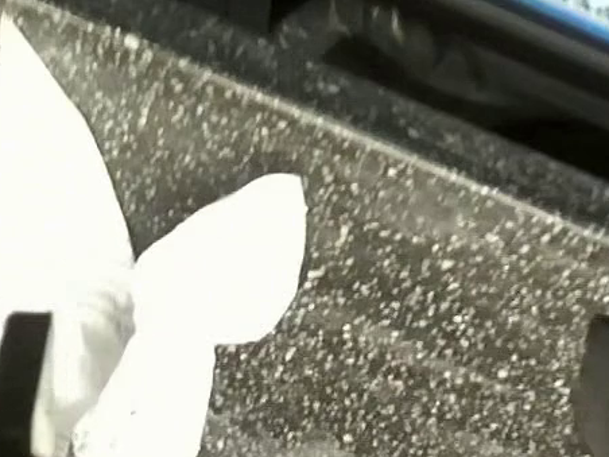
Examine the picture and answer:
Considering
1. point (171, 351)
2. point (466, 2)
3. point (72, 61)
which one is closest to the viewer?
point (72, 61)

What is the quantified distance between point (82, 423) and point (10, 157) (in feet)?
0.302

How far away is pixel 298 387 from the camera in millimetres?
395

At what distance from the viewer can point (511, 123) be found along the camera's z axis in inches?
20.87

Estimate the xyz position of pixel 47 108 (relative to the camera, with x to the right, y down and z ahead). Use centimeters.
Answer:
(-8.2, -3.9, 30.7)

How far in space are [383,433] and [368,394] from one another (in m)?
0.024

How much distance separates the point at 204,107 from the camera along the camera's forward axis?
0.313 m

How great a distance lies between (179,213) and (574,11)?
27.6cm

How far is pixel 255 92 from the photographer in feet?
1.017

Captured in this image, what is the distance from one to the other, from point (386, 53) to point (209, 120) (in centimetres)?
21.7

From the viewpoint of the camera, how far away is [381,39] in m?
0.508

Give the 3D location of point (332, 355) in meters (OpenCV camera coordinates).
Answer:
(0.009, 0.048, 0.382)

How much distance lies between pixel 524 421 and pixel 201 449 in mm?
130

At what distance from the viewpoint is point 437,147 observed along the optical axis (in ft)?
1.082

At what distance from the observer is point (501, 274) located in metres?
0.352

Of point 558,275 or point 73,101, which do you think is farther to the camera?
point 558,275

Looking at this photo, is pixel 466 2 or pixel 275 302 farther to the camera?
pixel 466 2

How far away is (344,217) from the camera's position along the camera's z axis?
1.113 ft

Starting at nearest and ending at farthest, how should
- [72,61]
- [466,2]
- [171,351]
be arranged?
[72,61] < [171,351] < [466,2]

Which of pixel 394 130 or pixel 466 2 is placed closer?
pixel 394 130

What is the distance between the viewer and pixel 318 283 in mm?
359

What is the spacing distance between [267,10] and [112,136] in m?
0.139

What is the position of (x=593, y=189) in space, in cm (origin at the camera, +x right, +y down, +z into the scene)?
(9.3, -1.3, 34.7)
